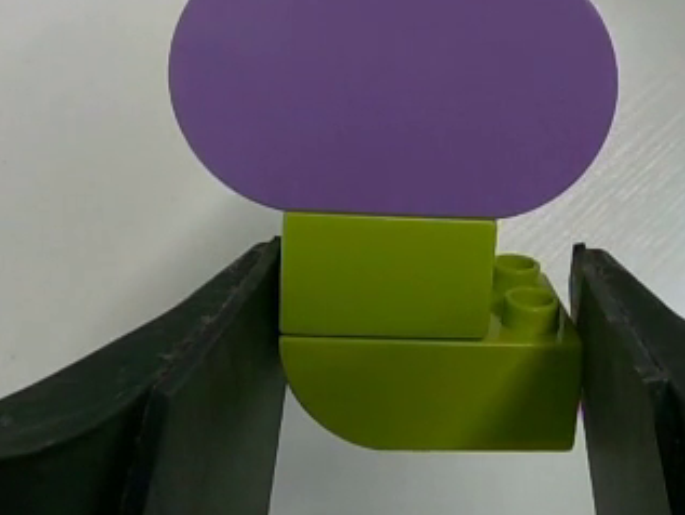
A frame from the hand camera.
<question>At what distance from the camera does the spot at column 606, row 239 appear?
(A) 27 cm (B) 44 cm</question>
<answer>(A) 27 cm</answer>
<question>How far from the camera would you say the spot at column 366, row 254 is?
(A) 19 cm (B) 12 cm</question>
<answer>(B) 12 cm</answer>
<question>What's the straight distance from the spot at column 493, row 388 over to the spot at column 606, row 239?
(A) 26 cm (B) 15 cm (C) 43 cm (D) 9 cm</question>
<answer>(B) 15 cm</answer>
<question>I'd like the distance from the camera to the spot at column 519, row 65.
(A) 21 cm (B) 11 cm (C) 6 cm</question>
<answer>(B) 11 cm</answer>
<question>camera to the spot at column 202, row 308 distance pls
(A) 8 cm (B) 12 cm (C) 18 cm</question>
<answer>(B) 12 cm</answer>
<question>At what distance from the camera does the spot at column 493, row 388 appear?
(A) 24 cm (B) 13 cm (C) 42 cm</question>
<answer>(B) 13 cm</answer>
<question>As seen in the photo, which lies farther from the camera: the spot at column 74, row 511 or the spot at column 461, row 260?
(A) the spot at column 74, row 511 (B) the spot at column 461, row 260</question>
<answer>(B) the spot at column 461, row 260</answer>
